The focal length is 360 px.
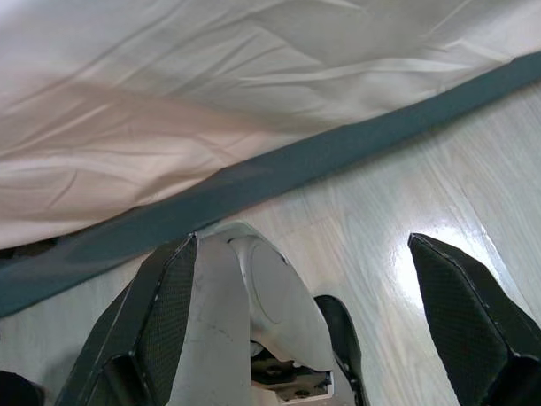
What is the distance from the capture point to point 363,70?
0.292 m

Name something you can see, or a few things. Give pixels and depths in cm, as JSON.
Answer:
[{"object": "pale wood floor", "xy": [416, 192], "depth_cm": 55.7}]

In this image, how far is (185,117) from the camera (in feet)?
0.872

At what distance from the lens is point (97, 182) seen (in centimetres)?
29.4

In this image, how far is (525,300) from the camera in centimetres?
49.5

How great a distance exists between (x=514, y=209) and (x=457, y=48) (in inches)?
12.79

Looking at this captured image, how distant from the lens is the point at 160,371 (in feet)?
0.262

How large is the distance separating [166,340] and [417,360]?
52.6 cm

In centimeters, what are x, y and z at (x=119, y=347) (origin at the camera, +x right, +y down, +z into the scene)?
(-2.9, 2.7, 6.9)

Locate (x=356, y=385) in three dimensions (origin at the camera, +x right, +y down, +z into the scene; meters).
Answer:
(0.110, 0.232, 0.455)

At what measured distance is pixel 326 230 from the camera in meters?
0.574

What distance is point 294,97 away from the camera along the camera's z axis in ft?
0.922

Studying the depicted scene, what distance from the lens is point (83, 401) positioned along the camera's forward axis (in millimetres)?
61

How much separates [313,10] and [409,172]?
39.9cm

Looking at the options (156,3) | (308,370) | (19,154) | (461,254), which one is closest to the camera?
(461,254)

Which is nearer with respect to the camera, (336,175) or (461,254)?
(461,254)

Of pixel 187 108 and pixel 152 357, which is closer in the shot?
pixel 152 357

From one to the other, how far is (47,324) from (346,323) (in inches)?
20.56
